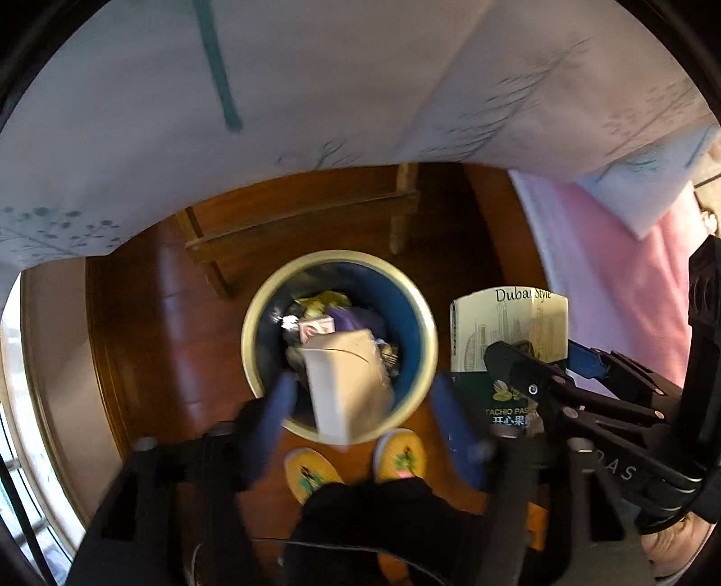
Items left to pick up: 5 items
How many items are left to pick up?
There are 5 items left to pick up.
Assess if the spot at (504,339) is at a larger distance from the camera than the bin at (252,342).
No.
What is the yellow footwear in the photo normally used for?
It is worn on the feet to cover and protect them while walking.
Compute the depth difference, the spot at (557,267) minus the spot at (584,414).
~11.0 inches.
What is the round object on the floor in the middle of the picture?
A trash bin
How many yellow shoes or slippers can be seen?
Two yellow shoes or slippers can be seen.
